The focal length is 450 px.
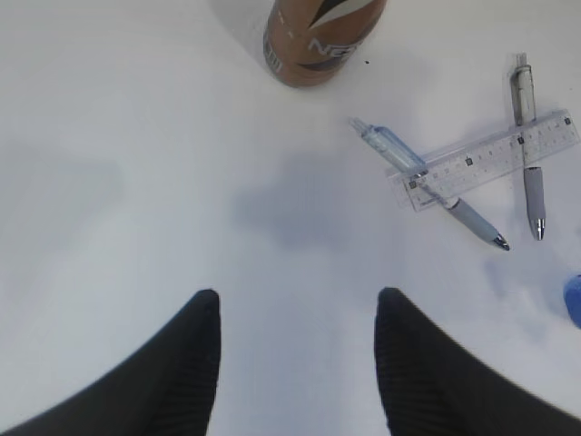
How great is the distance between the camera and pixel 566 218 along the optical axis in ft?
1.17

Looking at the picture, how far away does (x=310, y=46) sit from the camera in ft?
0.84

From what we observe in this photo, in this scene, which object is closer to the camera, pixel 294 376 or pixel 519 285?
pixel 294 376

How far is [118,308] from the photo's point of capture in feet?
0.88

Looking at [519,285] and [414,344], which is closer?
[414,344]

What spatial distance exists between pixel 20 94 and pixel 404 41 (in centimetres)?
26.6

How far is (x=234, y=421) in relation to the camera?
0.898 feet

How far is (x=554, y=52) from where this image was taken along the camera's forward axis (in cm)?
38.0

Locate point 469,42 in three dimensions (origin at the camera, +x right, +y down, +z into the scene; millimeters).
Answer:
(143, -129, 359)

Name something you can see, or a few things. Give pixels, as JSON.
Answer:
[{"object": "clear ruler", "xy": [490, 161]}]

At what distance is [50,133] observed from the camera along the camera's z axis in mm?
271

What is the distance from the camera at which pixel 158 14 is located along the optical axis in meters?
0.30

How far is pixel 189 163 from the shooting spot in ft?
0.95

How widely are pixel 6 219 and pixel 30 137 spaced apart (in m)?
0.05

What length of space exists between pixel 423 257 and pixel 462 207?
46 mm

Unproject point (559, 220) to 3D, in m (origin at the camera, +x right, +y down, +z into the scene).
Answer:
(0.212, 0.013, 0.356)

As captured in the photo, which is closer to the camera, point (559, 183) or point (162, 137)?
point (162, 137)

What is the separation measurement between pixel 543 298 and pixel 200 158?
0.902ft
